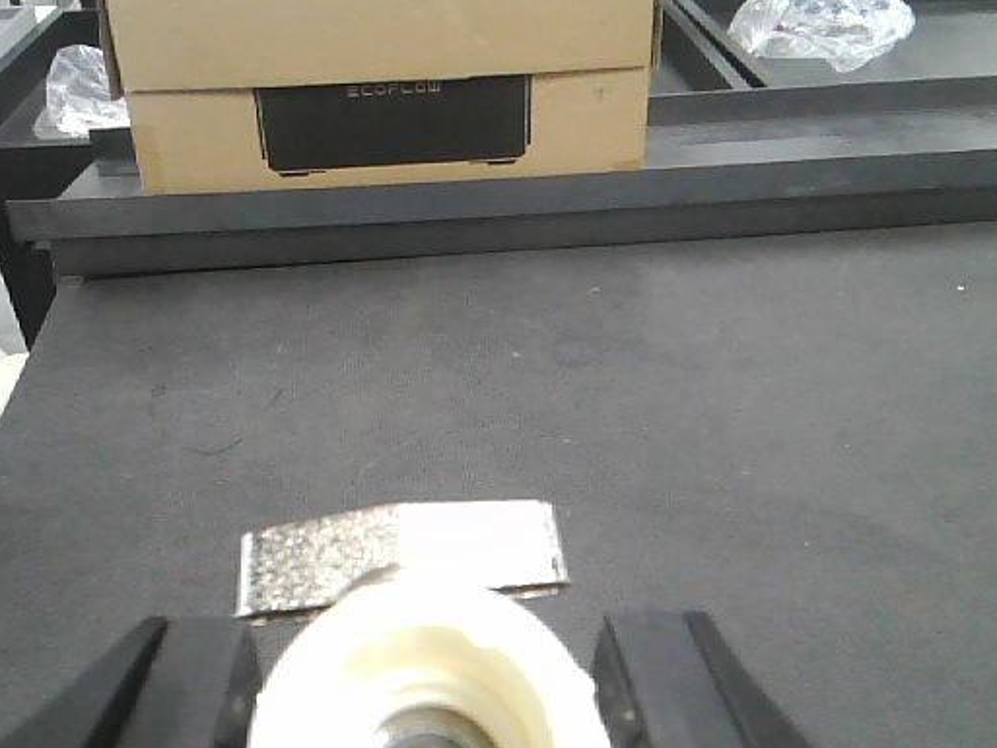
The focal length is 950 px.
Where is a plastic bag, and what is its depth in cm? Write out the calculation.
Position in the image: (795, 18)
Opposite edges: (736, 15), (908, 33)
Apparent size = sqrt((908 - 736)^2 + (33 - 15)^2) = 173 px
True size: about 27.8 cm
Depth = focal length * true size / apparent size = 950 * 27.8 / 173 = 152.7 cm
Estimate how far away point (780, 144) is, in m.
1.06
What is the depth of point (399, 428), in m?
0.72
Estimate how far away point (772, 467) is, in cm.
67.5
